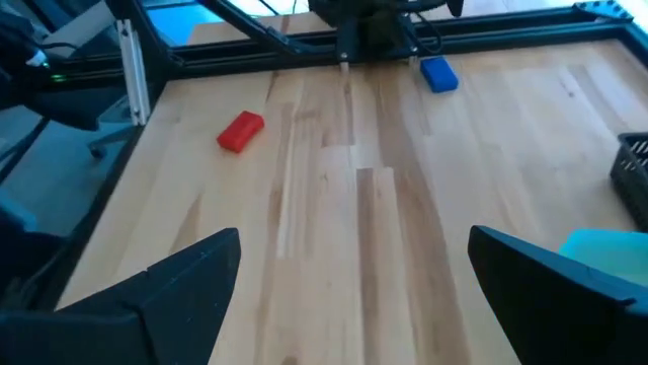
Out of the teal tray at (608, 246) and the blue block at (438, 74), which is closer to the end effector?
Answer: the teal tray
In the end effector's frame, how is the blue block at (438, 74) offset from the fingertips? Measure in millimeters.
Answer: 143mm right, 36mm up, 397mm forward
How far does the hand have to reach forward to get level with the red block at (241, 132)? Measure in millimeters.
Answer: 339mm
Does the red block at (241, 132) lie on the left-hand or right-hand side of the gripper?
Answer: left
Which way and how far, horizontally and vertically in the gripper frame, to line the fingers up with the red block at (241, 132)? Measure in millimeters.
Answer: 131mm left, 36mm down
